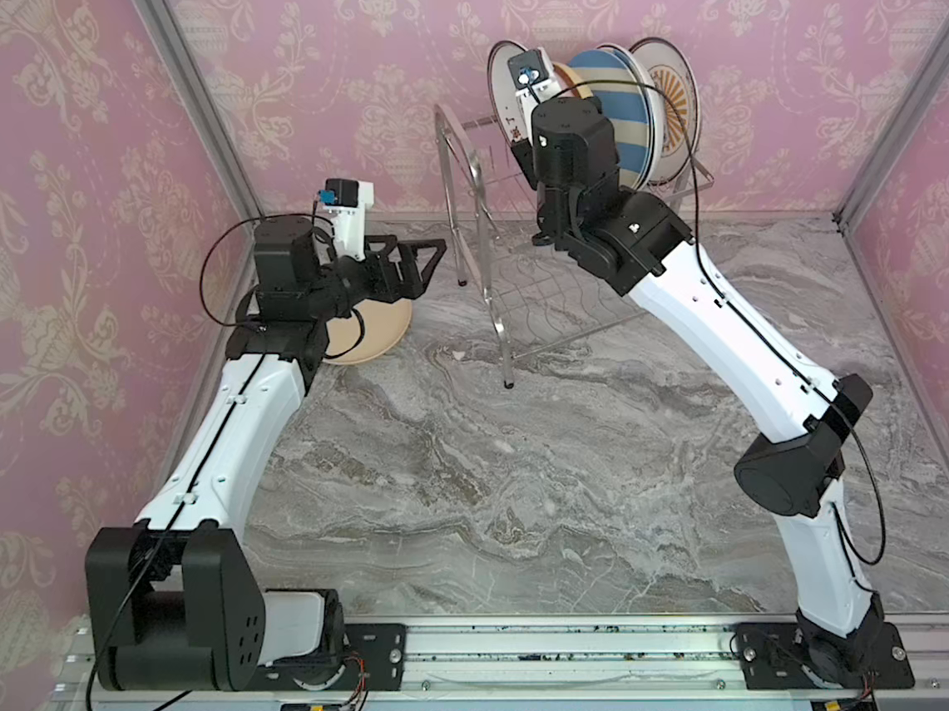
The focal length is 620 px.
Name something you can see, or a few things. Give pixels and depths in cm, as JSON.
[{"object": "cream plate", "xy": [362, 334], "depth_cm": 73.5}, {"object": "aluminium base rail", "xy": [689, 685], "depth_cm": 73.8}]
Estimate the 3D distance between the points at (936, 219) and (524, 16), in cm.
75.4
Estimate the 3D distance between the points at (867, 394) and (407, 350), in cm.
71.0
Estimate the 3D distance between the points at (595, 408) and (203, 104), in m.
0.826
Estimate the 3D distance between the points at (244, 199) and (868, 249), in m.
1.231
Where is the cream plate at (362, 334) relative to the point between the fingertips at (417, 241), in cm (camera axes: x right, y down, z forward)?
-5.6, 11.4, -6.6
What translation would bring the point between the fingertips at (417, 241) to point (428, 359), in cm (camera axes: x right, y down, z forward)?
-2.0, 18.5, 23.4
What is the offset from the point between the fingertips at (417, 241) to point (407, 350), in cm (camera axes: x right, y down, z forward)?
-5.7, 17.0, 23.9
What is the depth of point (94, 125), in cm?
81.7
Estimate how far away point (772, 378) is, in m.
0.502
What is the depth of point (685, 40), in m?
0.980
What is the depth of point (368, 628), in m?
0.771
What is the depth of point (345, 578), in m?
0.819
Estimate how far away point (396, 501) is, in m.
0.883
